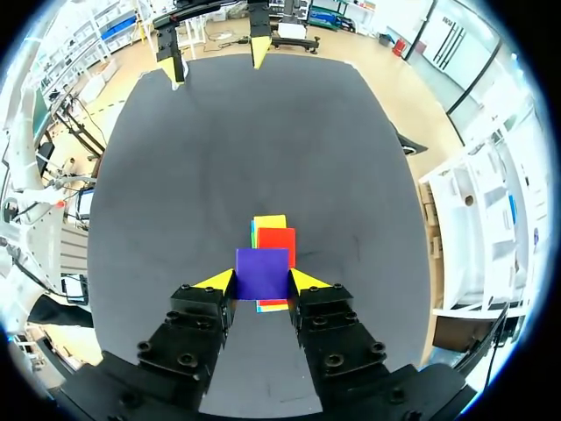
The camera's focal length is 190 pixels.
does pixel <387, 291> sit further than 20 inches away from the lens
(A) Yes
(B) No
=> B
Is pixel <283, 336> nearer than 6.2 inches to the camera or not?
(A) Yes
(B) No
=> B
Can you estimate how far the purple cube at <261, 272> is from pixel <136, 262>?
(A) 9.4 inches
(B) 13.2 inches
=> A
